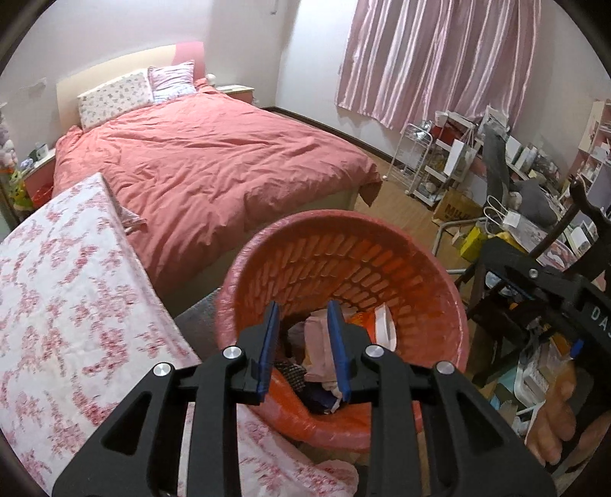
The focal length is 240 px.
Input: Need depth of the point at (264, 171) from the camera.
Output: Somewhere near 0.790 m.
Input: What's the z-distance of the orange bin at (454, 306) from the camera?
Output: Roughly 0.240 m from the viewpoint.
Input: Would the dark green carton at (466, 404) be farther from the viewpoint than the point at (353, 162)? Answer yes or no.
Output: This image doesn't seem to have a dark green carton in it.
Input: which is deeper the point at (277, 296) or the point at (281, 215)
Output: I think the point at (281, 215).
